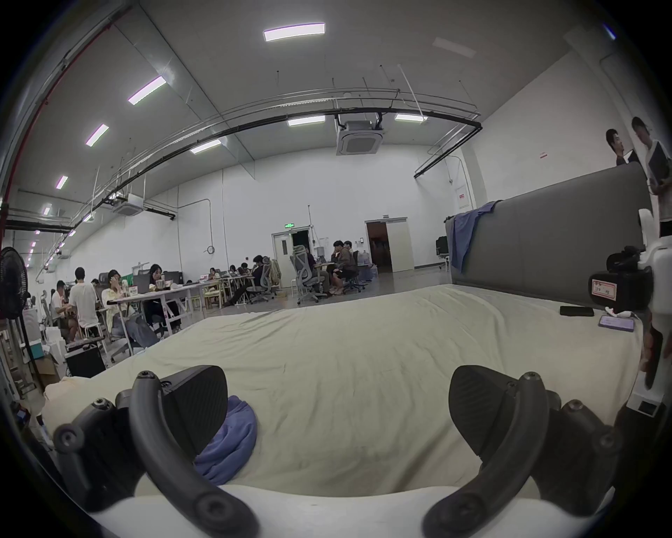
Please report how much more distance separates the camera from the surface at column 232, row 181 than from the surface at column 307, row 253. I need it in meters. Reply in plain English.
The surface at column 232, row 181 sits deeper in the scene than the surface at column 307, row 253, by 2.96 metres.
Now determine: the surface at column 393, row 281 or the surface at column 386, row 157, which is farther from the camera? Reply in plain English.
Given the surface at column 393, row 281 and the surface at column 386, row 157, the farther one from the lens is the surface at column 386, row 157.
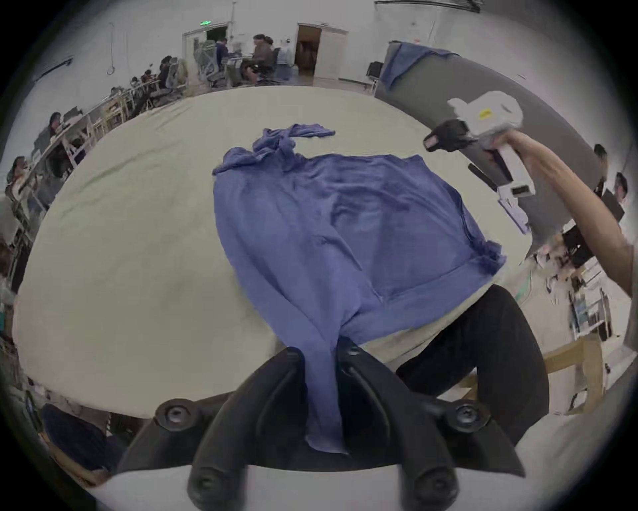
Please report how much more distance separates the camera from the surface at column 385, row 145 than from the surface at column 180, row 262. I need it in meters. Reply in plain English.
The surface at column 385, row 145 sits deeper in the scene than the surface at column 180, row 262, by 0.27 metres.
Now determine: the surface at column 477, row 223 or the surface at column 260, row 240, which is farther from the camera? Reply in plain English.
Given the surface at column 477, row 223 and the surface at column 260, row 240, the farther one from the lens is the surface at column 477, row 223.
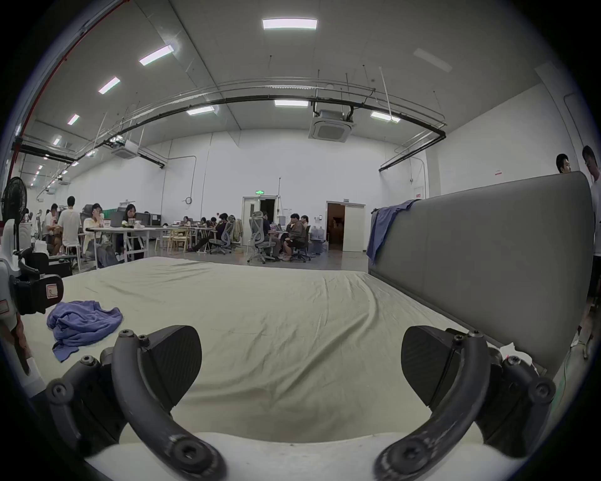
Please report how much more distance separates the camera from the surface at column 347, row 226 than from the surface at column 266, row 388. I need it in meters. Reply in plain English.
The surface at column 347, row 226 sits deeper in the scene than the surface at column 266, row 388, by 7.15 metres.
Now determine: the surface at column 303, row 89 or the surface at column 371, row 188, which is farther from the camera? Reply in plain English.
Given the surface at column 303, row 89 and the surface at column 371, row 188, the farther one from the lens is the surface at column 371, row 188.
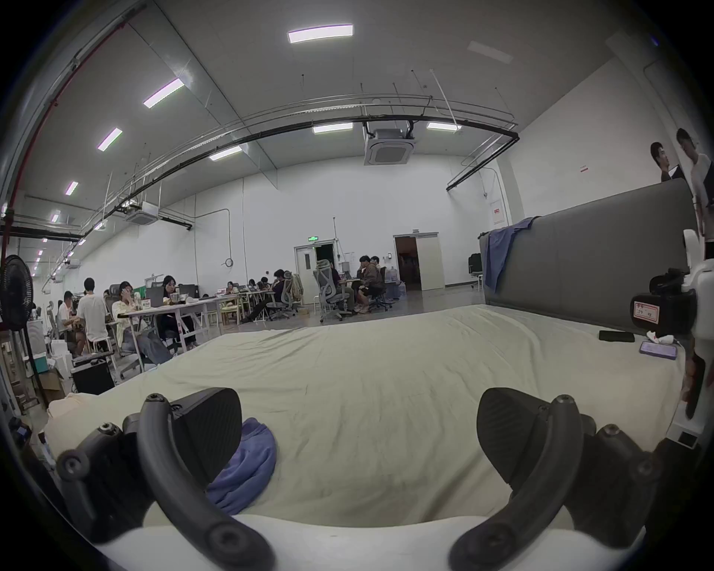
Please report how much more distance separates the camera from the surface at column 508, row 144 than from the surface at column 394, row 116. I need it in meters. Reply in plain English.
The surface at column 508, row 144 sits deeper in the scene than the surface at column 394, row 116, by 0.55 metres.
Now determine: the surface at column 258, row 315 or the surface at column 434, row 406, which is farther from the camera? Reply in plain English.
Given the surface at column 258, row 315 and the surface at column 434, row 406, the farther one from the lens is the surface at column 258, row 315.
